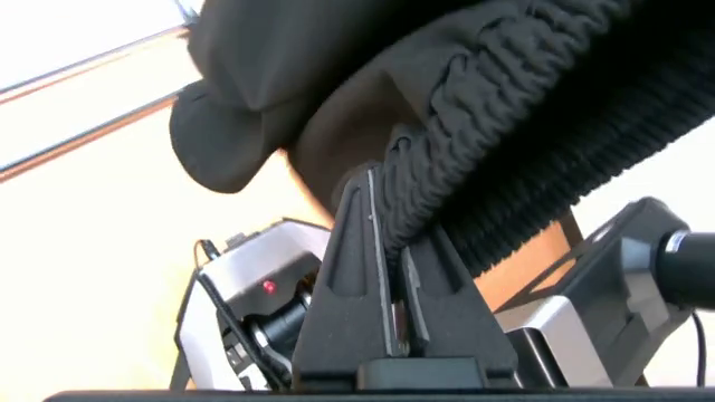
The camera sees point (79, 218) at a depth of 0.93 metres.
From point (616, 267) to point (107, 340) it is 1.12 metres.
Straight-line distance, point (50, 193) to point (118, 22): 0.49 metres.
The Euclidean distance from point (79, 218) to point (38, 193) measures 0.10 metres.
From the lens, point (38, 193) is about 0.89 metres away.
Depth-wise, of point (50, 193) and point (616, 267), the nearer is point (616, 267).
